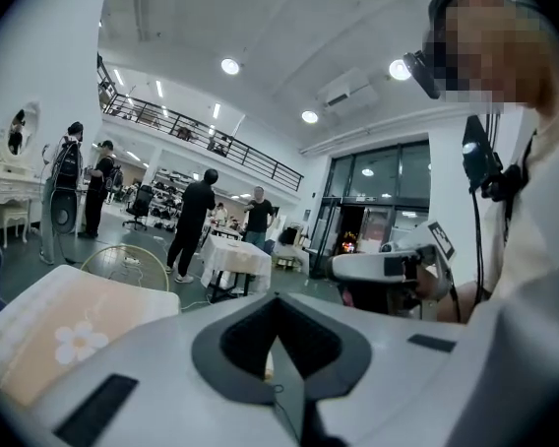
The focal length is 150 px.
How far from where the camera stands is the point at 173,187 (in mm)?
3892

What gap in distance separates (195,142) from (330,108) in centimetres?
446.0

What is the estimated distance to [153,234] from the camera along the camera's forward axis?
3.063m

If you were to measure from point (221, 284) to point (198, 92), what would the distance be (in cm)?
574.4

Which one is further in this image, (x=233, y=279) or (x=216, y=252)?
(x=233, y=279)

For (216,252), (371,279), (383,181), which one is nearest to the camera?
(371,279)

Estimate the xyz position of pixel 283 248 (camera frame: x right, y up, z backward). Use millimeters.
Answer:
(137, -783, -4570)

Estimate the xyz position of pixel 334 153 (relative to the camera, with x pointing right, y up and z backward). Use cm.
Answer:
(200.6, 257.2, -495.1)

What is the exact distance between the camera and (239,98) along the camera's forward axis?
13.132 feet

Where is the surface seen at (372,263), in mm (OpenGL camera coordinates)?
(89, -39, -128)

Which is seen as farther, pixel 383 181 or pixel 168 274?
pixel 383 181

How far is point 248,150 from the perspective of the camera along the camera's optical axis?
15.519ft

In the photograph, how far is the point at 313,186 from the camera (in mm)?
5434

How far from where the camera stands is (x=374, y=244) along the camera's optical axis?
134.86 inches

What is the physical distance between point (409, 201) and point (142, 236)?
6.259m

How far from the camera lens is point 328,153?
5205 mm

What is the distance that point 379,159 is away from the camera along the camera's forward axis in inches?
153.20

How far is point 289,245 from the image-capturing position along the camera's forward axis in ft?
16.821

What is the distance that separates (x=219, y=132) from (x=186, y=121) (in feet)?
4.055

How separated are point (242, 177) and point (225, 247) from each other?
3.563 m

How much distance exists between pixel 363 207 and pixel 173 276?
4625 millimetres

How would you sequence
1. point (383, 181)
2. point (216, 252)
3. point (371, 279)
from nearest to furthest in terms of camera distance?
point (371, 279) → point (216, 252) → point (383, 181)

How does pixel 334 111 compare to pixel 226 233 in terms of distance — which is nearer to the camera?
pixel 226 233
